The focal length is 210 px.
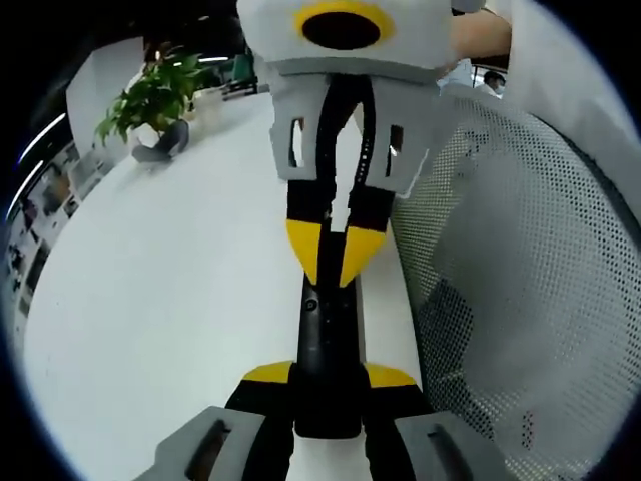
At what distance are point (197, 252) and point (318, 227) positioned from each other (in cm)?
14.7

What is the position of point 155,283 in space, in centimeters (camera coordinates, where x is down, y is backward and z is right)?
(2.5, -16.3, -18.3)

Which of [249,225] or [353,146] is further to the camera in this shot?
[353,146]

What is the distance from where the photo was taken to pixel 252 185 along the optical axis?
0.844ft

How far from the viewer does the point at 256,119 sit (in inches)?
19.87

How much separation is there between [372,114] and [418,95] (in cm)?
2.6

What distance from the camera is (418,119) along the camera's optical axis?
0.264 feet

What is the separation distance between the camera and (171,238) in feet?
0.66

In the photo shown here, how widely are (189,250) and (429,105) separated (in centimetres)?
23.8

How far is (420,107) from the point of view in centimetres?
7.6

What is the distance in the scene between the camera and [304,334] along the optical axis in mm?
135

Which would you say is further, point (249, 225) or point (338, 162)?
point (338, 162)

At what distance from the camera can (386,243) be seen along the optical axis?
19.2 centimetres

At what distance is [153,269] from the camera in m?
0.17

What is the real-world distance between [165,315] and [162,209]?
19.2 cm

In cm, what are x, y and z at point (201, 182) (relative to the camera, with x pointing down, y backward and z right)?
(-12.2, -27.5, -20.8)

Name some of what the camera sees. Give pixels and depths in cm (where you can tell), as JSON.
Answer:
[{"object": "long black remote control", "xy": [326, 332], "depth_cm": 13.3}, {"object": "potted plant", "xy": [150, 100]}, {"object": "white table", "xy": [169, 301], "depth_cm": 15.1}]

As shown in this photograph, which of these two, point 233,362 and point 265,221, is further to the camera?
point 265,221
